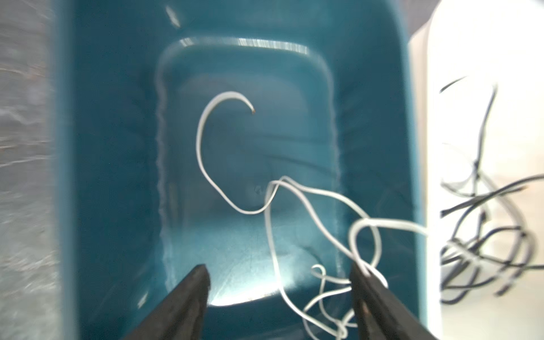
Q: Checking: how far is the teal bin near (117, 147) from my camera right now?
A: Close to 9.6cm.
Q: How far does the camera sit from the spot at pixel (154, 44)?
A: Somewhere near 12.1cm.
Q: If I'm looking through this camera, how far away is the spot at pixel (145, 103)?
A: About 12.2cm from the camera.
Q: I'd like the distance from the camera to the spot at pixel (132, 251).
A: About 10.3cm from the camera.
